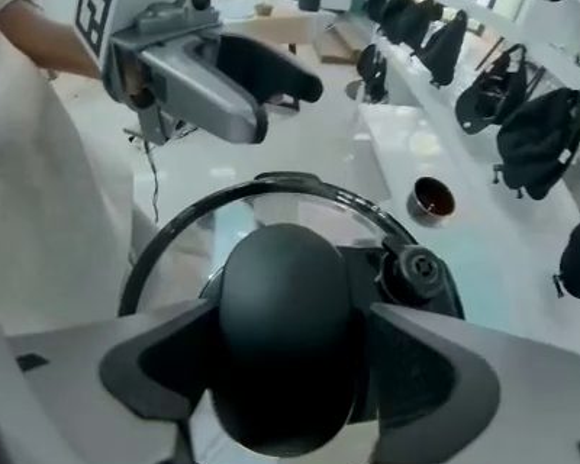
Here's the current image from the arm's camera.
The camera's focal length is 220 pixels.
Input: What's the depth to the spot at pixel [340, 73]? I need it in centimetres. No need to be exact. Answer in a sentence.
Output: The spot at pixel [340, 73] sits 187cm from the camera.
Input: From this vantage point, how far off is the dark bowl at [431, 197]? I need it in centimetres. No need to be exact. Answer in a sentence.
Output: From the lens, the dark bowl at [431, 197] is about 92cm away.
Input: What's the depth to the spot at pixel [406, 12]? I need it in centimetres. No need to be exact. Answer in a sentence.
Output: Relative to the camera, the spot at pixel [406, 12] sits at a depth of 52cm.
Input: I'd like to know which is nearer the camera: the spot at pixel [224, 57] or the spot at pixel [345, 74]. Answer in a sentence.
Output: In the comparison between the spot at pixel [224, 57] and the spot at pixel [345, 74], the closer to the camera is the spot at pixel [224, 57].
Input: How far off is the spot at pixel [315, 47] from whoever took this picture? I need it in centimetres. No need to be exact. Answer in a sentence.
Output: From the viewpoint of this photo, the spot at pixel [315, 47] is 204cm away.
